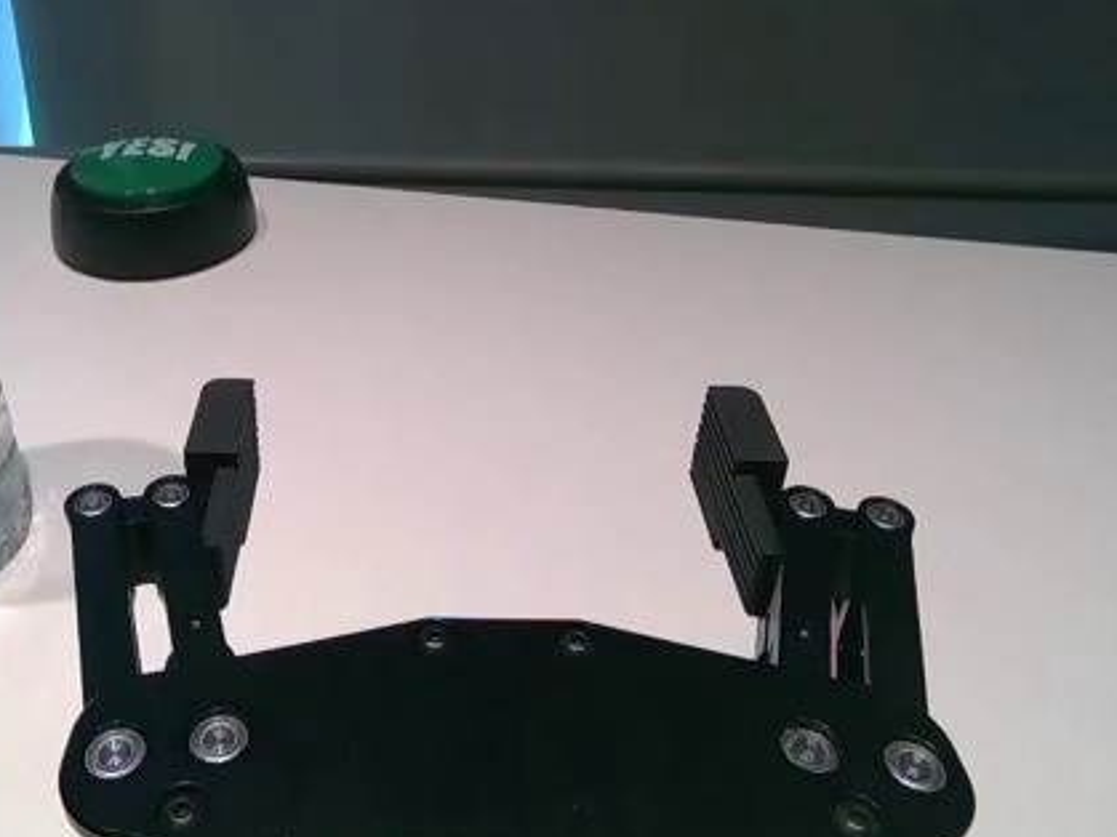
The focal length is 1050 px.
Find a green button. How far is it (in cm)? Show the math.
Location: (139, 171)
Endpoints: (70, 171), (217, 171)
Size in the image = 217 - 70 = 147 px
Real size: about 6.1 cm
Depth = focal length * real size / size in the image = 1050 * 6.1 / 147 = 43.6 cm
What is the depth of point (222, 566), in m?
0.140
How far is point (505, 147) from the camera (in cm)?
104.9
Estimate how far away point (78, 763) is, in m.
0.102
